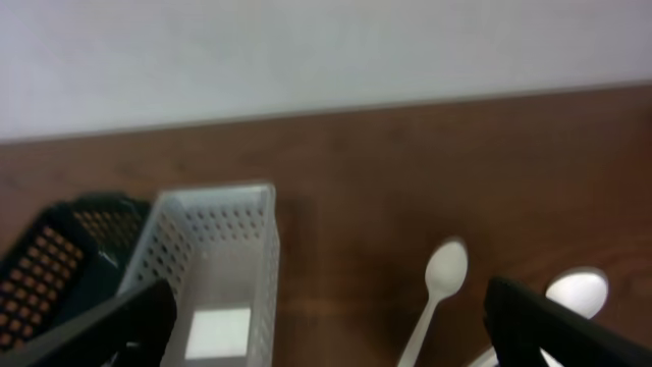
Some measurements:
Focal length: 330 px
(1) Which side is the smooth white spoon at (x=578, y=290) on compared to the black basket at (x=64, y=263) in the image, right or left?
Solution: right
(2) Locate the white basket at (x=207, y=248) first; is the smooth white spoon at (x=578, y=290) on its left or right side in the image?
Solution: right
